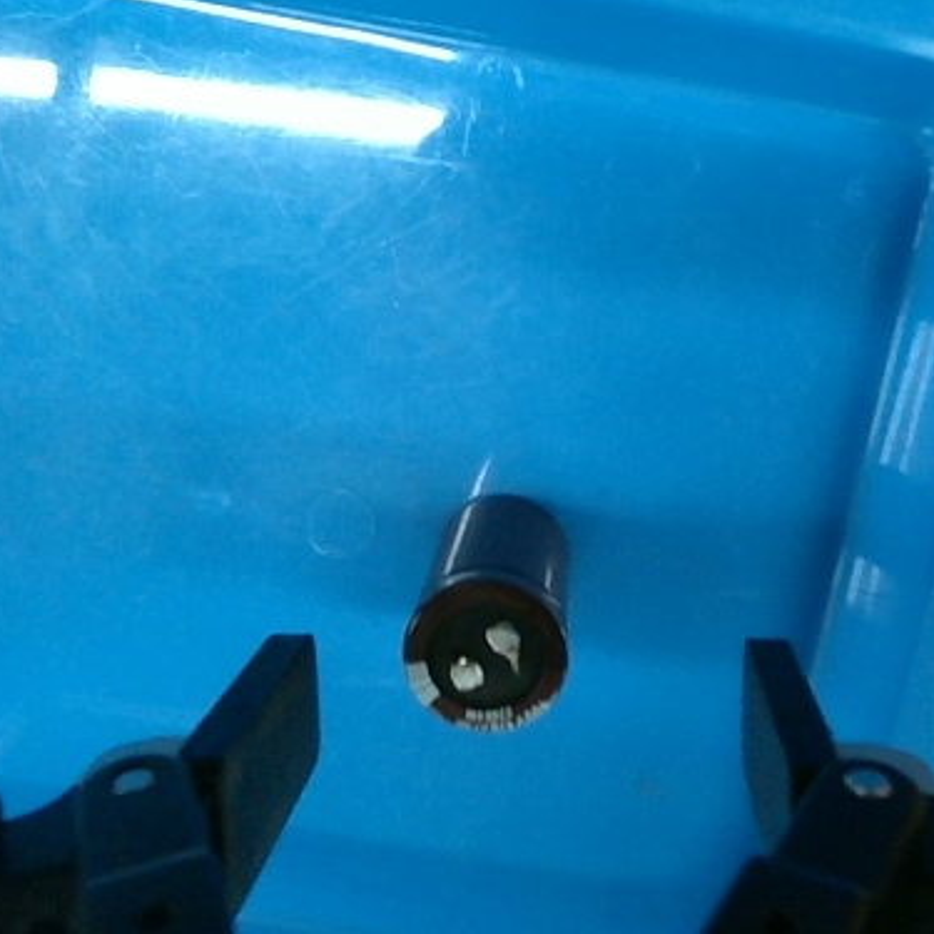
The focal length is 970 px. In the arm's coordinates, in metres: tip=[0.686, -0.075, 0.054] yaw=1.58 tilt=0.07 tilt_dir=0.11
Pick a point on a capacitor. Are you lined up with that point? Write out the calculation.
Capacitor: pixel (489, 613)
Going straight down, the gripper lands at: (530, 681)
Gap right in the image: about -0.007 m
Gap up in the image: about 0.013 m
Image right, in the arm's axes = (cos(yaw), sin(yaw)) = (cos(1.58), sin(1.58)) = (-0.009, 1.000)
Image up, in the arm's axes = (-sin(yaw), cos(yaw)) = (-1.000, -0.009)
Move = gap right * image right + gap up * image up = -0.007 * (-0.009, 1.000) + 0.013 * (-1.000, -0.009) = (-0.013, -0.007) m
New position = tip + move = (0.686, -0.075) + (-0.013, -0.007) = (0.673, -0.082) m
Distance to move = sqrt((-0.013)^2 + (-0.007)^2) = 0.015 m
Lined up (within 0.02 m)? 0.015 < 0.02, so yes
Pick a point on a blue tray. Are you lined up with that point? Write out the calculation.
Blue tray: pixel (155, 359)
Going straight down, the gripper lands at: (530, 681)
Gap right in the image: about -0.083 m
Gap up in the image: about 0.053 m
Image right, in the arm's axes = (cos(yaw), sin(yaw)) = (cos(1.58), sin(1.58)) = (-0.009, 1.000)
Image up, in the arm's axes = (-sin(yaw), cos(yaw)) = (-1.000, -0.009)
Move = gap right * image right + gap up * image up = -0.083 * (-0.009, 1.000) + 0.053 * (-1.000, -0.009) = (-0.052, -0.083) m
New position = tip + move = (0.686, -0.075) + (-0.052, -0.083) = (0.634, -0.158) m
Distance to move = sqrt((-0.052)^2 + (-0.083)^2) = 0.098 m
Lined up (within 0.02 m)? 0.098 >= 0.02, so no
